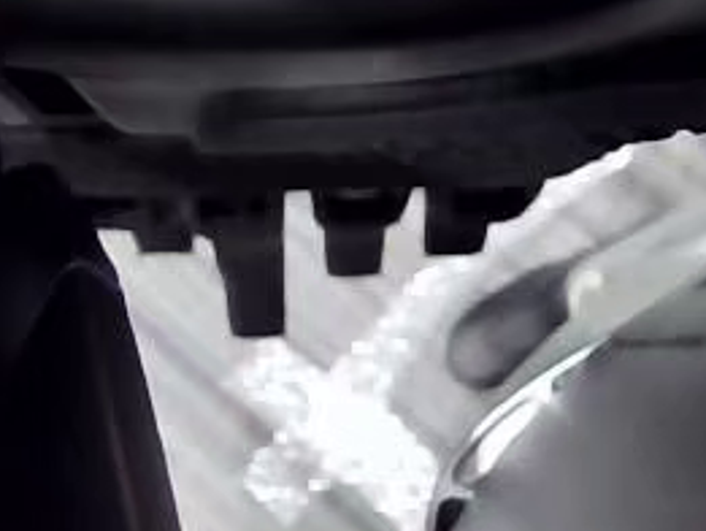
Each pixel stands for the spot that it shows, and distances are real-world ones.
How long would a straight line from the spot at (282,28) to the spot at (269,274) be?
66 millimetres.
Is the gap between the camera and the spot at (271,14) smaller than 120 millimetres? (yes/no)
Yes.
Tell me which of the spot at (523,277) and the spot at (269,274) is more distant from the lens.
The spot at (523,277).
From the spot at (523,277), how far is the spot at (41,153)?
568 millimetres.
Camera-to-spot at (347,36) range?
66 millimetres.
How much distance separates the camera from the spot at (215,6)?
61 millimetres.
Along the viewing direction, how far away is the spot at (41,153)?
83 millimetres.
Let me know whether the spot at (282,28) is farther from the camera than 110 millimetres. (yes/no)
No.
